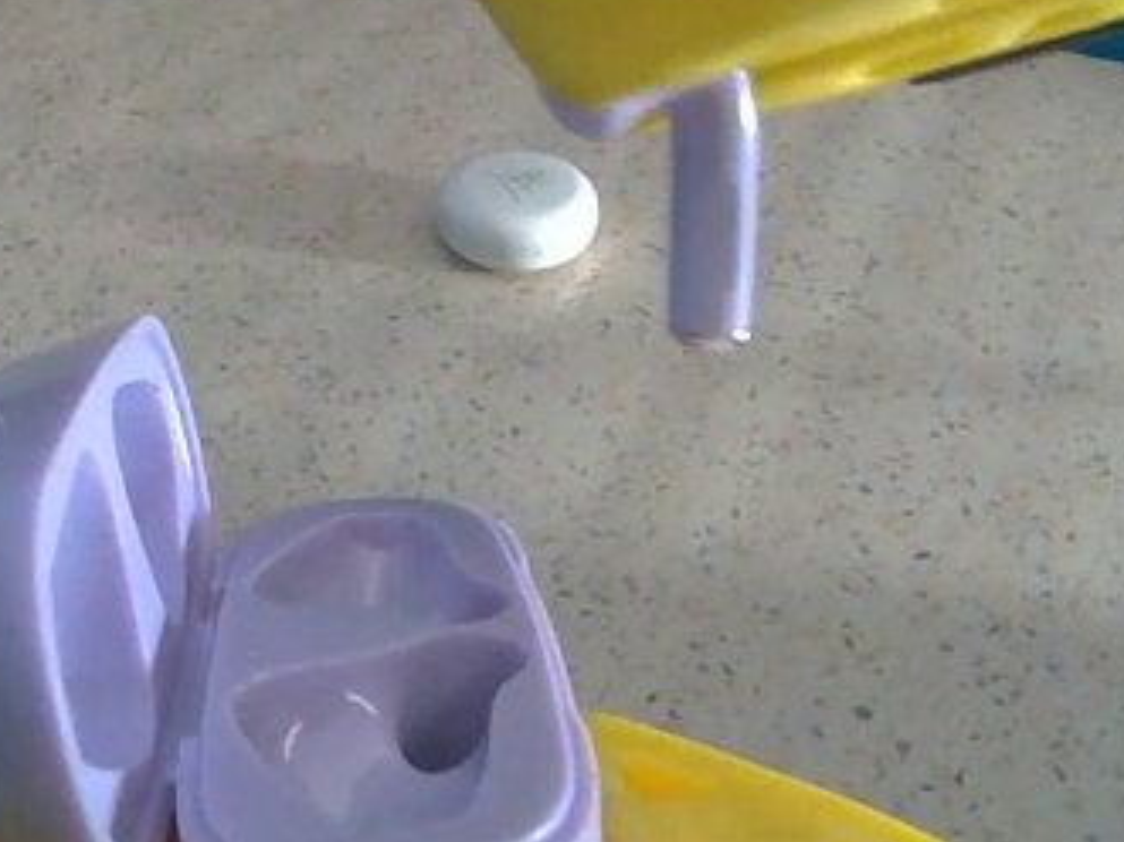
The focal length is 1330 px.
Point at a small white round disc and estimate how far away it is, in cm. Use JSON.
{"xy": [514, 215], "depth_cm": 39.4}
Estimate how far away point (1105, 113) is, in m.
0.472
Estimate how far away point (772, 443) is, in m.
0.342
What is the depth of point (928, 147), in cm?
45.7
